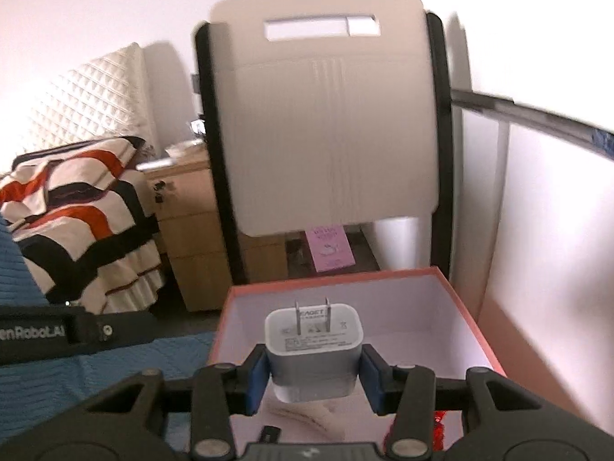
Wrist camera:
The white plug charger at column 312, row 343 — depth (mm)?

Approximately 117 mm.

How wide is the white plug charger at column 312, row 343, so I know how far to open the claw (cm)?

Looks like 3.3 cm.

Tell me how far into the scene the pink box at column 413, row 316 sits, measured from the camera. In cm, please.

49.7 cm.

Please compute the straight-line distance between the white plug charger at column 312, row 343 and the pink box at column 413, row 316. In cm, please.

They're about 41.2 cm apart.

